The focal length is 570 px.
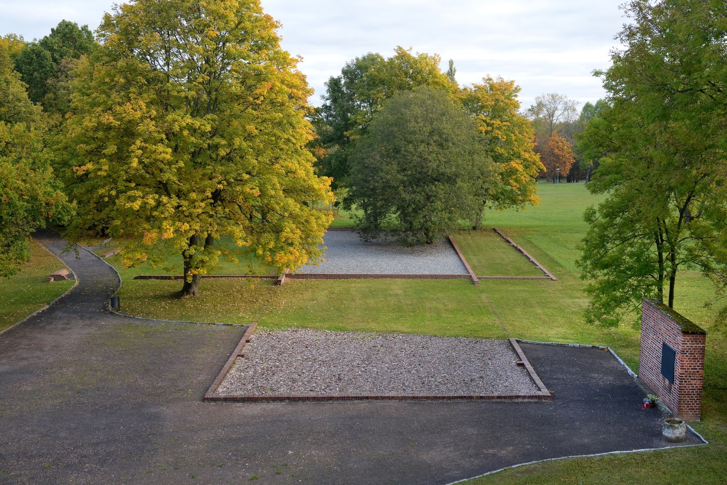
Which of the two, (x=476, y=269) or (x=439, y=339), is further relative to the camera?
(x=476, y=269)

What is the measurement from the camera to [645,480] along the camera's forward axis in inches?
396

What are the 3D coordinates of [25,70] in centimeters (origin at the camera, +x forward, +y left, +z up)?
(4072, 2423, 1234)

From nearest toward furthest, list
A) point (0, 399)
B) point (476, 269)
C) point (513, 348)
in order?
point (0, 399)
point (513, 348)
point (476, 269)

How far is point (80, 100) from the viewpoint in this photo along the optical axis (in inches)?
811

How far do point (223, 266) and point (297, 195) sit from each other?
8989 millimetres

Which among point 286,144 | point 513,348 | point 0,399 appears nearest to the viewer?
point 0,399

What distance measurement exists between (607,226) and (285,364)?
10719 millimetres

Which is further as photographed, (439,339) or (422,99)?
(422,99)

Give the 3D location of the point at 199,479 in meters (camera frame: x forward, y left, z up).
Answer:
(10.17, 2.94, -4.24)

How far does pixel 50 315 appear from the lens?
797 inches

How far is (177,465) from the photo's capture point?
1063cm

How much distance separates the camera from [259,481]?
10148 millimetres

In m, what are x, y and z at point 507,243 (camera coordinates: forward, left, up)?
(37.22, -9.43, -0.08)

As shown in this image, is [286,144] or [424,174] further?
[424,174]

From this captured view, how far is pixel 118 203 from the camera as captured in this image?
18.9 meters

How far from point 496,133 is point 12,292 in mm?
30547

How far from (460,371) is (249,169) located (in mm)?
10520

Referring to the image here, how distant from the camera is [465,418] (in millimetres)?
12734

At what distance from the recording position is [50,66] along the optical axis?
1581 inches

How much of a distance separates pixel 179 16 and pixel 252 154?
18.0ft

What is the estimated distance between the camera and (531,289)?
86.7 ft

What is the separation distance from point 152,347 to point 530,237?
29027mm
